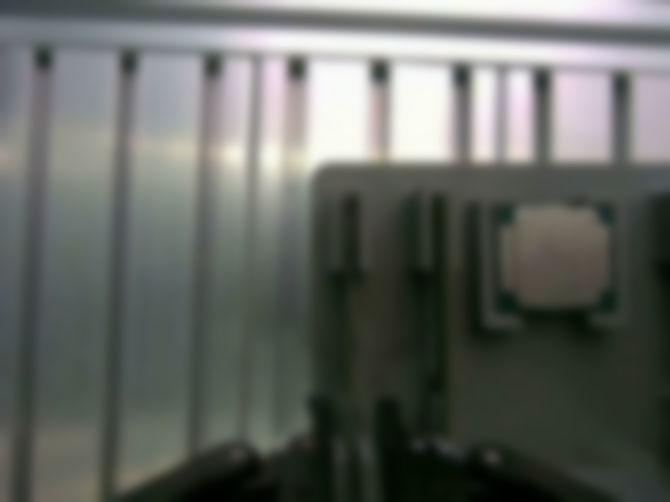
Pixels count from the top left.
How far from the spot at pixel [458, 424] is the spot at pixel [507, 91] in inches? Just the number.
6.3
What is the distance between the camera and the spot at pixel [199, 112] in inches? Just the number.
7.6
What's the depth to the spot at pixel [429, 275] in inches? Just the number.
6.9
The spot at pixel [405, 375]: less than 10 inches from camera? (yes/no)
yes
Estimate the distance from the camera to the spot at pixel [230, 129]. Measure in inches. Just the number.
7.7
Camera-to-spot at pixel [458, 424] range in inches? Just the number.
7.2
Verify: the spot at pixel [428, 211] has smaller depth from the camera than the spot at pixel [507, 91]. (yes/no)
yes
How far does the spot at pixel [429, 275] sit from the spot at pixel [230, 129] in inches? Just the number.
4.5
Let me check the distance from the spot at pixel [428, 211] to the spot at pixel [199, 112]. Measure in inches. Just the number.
4.6
